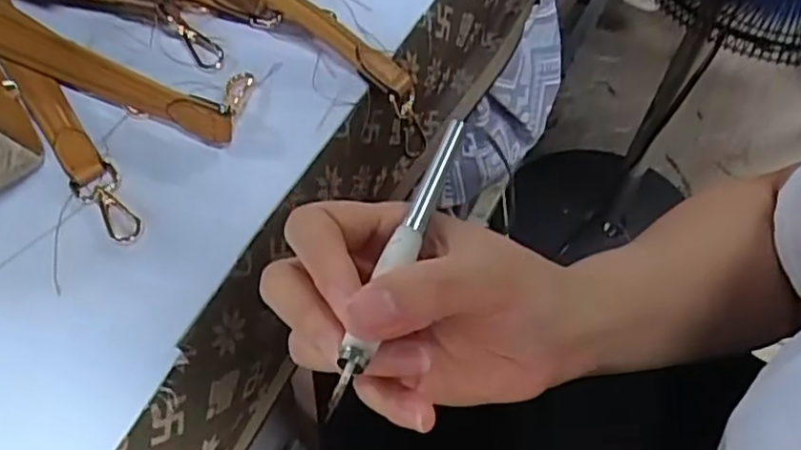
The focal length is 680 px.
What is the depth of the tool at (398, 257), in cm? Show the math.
Edge pixels: (459, 120), (327, 418)
Actual span parallel to the image plane: about 11.3 cm
Span in the image = sqrt((459 - 327)^2 + (418 - 120)^2) = 326 px
Depth = focal length * actual span / span in the image = 680 * 11.3 / 326 = 23.6 cm
